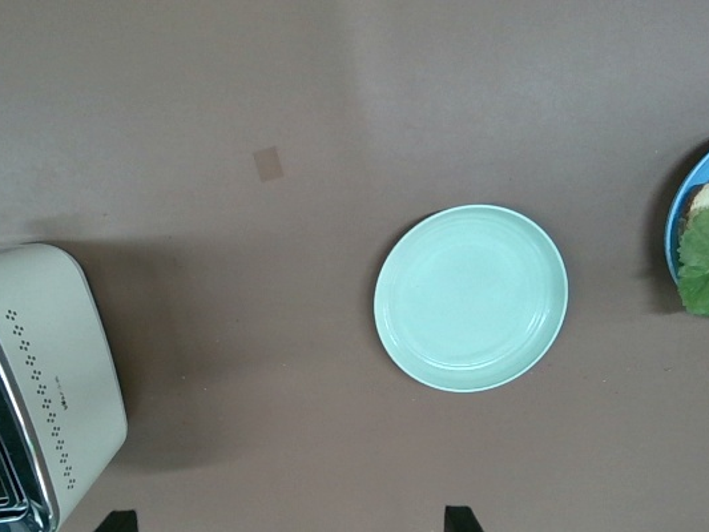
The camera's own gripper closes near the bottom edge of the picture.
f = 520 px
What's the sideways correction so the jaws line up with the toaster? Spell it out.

left: twenty-four centimetres

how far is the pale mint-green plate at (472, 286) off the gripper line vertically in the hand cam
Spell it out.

up: seven centimetres

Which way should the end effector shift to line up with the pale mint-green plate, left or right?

right

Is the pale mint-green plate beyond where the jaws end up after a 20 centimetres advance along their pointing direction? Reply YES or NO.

YES

